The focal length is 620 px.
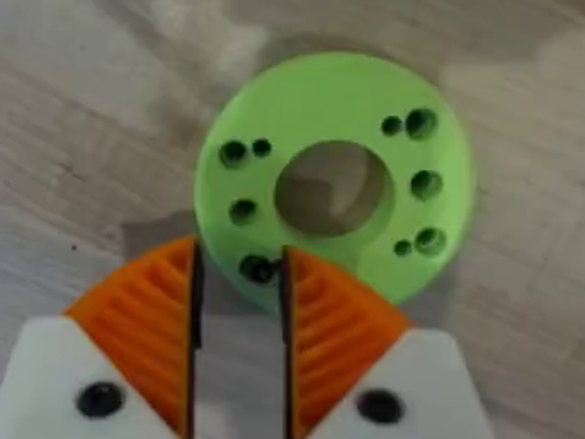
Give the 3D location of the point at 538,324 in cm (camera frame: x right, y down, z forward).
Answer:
(9.0, 3.9, 23.9)

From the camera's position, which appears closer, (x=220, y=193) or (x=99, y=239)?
(x=220, y=193)

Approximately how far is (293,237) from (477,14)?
9.3 centimetres

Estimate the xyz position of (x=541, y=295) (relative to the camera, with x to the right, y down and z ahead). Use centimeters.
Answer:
(9.0, 2.8, 23.6)

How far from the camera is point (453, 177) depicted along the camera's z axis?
0.20 metres

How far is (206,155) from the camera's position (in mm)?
198

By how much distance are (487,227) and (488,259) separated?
0.040 ft

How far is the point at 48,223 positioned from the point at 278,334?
9.4 cm

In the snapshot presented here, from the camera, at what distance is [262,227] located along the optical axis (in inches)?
8.00

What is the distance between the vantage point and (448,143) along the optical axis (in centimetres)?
20.0

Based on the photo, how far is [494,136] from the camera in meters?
0.22

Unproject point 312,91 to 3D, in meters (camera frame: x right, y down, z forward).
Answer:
(0.006, -0.039, 0.195)

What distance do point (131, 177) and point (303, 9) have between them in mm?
81

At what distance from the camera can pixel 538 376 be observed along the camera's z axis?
0.802 ft

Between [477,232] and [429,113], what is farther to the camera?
[477,232]

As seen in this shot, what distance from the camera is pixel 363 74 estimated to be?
0.19 m

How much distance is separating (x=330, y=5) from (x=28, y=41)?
0.10 metres

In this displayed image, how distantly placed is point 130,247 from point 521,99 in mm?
144

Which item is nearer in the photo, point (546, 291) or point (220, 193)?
point (220, 193)

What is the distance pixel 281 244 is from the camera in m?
0.20

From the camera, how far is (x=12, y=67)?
0.20m
